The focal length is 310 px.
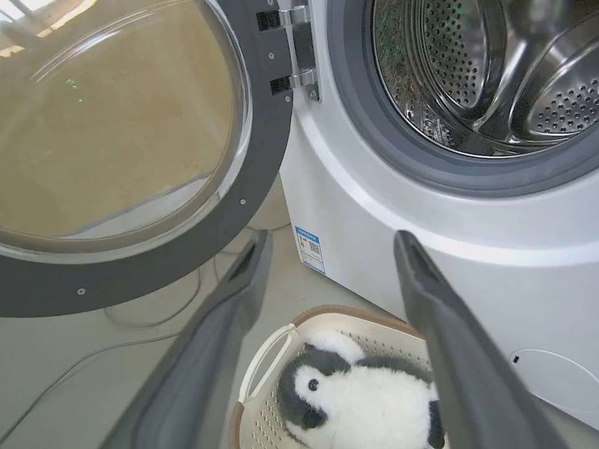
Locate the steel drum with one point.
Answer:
(490, 75)

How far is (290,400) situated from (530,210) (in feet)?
1.182

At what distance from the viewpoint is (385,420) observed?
344 mm

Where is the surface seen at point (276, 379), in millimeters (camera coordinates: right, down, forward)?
(-31, 209, 419)

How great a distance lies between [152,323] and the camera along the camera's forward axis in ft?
2.288

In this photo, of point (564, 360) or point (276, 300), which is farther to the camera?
point (276, 300)

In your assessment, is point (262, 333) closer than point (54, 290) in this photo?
No

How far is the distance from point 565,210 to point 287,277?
21.87 inches

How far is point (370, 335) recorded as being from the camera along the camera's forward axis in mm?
442

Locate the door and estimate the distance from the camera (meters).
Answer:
[260, 155], 0.429 meters

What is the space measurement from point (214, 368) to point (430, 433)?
385 mm

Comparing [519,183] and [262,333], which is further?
[262,333]

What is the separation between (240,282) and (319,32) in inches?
15.50

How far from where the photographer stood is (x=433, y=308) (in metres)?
0.072

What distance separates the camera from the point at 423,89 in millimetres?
631

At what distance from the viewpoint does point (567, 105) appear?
1.632 feet

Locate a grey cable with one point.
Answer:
[136,325]

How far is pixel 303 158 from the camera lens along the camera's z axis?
50.7cm

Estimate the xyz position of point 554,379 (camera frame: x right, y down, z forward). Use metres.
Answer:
(0.332, 0.203, 0.363)

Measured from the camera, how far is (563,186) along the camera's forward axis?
0.881ft
